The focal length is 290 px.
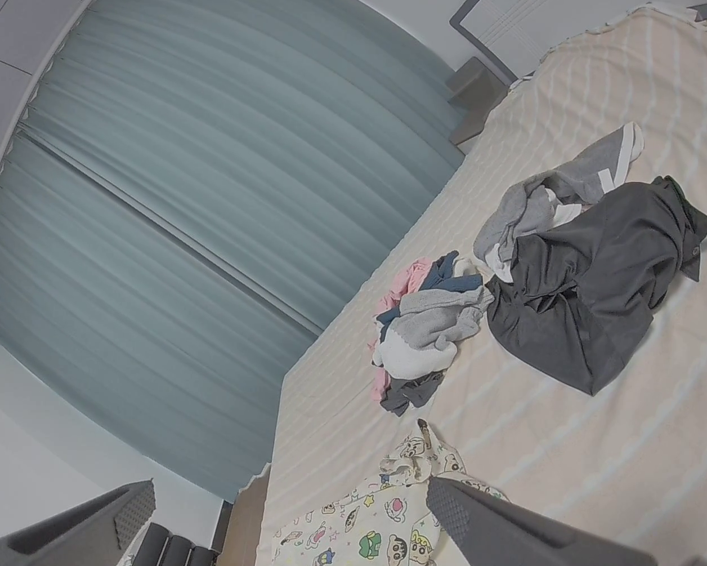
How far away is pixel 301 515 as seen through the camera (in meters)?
0.553

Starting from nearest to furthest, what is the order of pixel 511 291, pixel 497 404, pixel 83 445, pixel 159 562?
pixel 497 404 < pixel 511 291 < pixel 159 562 < pixel 83 445

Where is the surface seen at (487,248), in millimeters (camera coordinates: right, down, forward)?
(283, -77, 619)

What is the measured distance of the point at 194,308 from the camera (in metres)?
1.538

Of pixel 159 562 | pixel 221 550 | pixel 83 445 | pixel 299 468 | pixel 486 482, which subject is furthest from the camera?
pixel 221 550

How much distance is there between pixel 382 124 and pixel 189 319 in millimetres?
1568

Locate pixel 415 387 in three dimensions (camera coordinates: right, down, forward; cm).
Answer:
(13.3, 20.8, 58.4)

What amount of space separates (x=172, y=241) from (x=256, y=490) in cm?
182.7

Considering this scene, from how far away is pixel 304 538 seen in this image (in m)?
0.469

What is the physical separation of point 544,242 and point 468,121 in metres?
1.468

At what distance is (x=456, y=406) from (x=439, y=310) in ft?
0.645

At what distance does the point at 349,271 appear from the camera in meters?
1.664

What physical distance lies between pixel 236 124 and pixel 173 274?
35.84 inches

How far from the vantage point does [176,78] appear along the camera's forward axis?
1.306 metres

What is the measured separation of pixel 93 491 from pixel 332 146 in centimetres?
262.5

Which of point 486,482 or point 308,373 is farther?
point 308,373

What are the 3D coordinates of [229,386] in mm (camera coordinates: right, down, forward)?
(-782, 653, 1666)

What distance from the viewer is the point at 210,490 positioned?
5.693ft

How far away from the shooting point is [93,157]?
49.33 inches

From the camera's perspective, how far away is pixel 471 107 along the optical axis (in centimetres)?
165.1

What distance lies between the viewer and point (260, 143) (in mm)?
1468

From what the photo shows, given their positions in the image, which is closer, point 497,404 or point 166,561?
point 497,404

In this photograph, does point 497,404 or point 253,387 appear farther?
point 253,387
